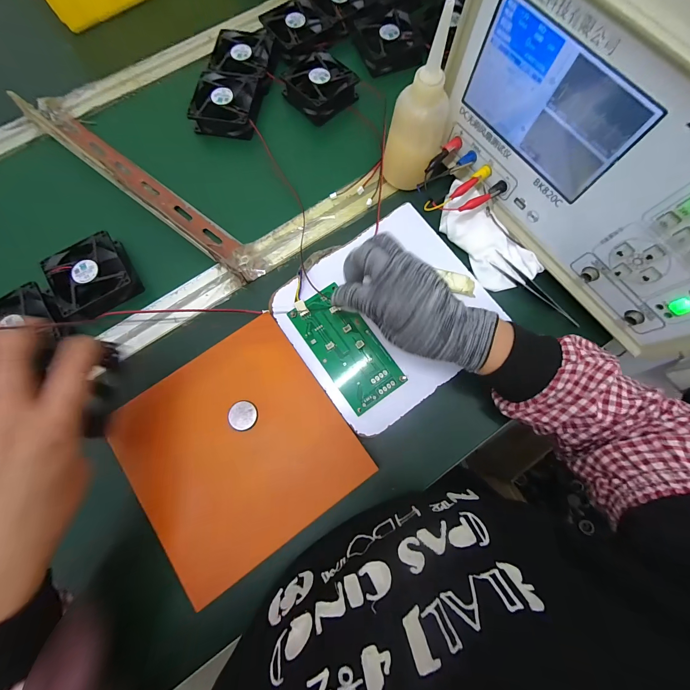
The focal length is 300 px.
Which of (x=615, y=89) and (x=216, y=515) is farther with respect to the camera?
(x=216, y=515)

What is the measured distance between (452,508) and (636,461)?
0.15 meters

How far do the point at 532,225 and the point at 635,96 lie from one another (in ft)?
0.64

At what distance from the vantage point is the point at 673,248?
24.4cm

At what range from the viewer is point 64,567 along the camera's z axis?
290mm

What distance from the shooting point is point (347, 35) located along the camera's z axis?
1.453 ft

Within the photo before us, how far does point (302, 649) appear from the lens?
204 mm

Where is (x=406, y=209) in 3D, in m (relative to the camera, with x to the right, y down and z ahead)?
(0.074, -0.162, 0.362)

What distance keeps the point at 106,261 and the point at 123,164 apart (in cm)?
13.8

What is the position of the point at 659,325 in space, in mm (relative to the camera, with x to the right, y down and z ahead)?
(302, -19, 289)

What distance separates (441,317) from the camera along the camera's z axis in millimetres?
257

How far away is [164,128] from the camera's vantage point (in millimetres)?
410

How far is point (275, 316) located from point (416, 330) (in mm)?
159

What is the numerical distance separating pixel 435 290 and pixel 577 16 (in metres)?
0.21

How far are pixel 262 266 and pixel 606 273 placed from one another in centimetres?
36.7

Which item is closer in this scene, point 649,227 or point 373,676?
point 373,676

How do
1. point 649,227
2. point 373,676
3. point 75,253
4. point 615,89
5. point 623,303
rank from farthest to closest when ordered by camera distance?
point 75,253 > point 623,303 > point 649,227 > point 615,89 > point 373,676

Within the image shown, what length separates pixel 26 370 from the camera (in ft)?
0.65

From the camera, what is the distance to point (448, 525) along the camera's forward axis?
0.781 ft

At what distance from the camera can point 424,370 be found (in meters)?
0.32

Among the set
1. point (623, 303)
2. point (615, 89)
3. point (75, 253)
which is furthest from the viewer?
point (75, 253)

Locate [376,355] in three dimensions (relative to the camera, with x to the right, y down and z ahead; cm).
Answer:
(3.3, 1.1, 32.2)

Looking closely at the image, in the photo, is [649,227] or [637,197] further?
[637,197]
